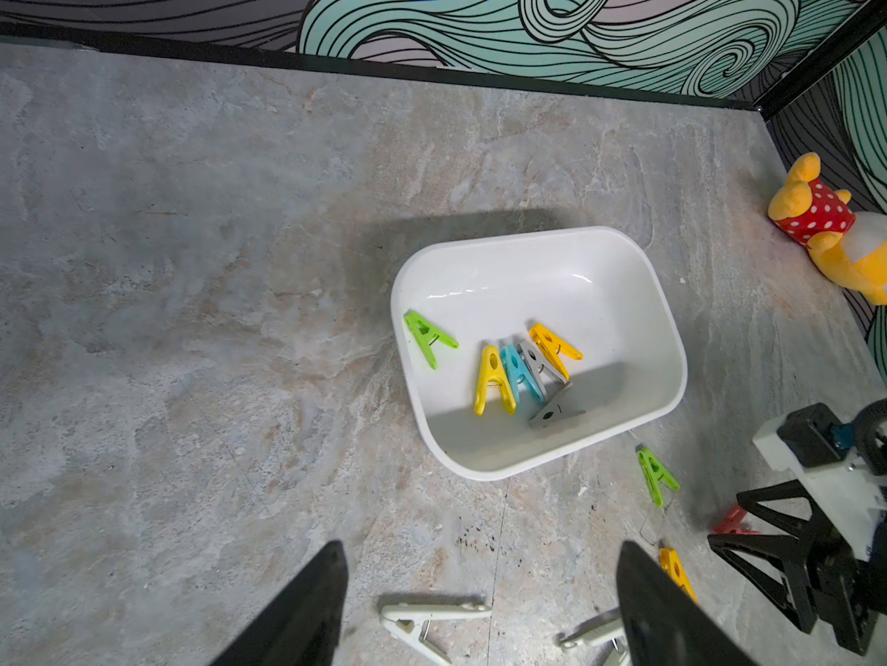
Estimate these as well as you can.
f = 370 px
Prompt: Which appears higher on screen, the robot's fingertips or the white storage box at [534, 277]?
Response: the white storage box at [534, 277]

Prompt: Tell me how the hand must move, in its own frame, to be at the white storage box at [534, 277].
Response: 5.1 cm to the right / 2.7 cm down / 29.4 cm forward

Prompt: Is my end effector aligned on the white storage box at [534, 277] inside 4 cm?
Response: nope

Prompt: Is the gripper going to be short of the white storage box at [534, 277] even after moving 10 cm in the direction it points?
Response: yep

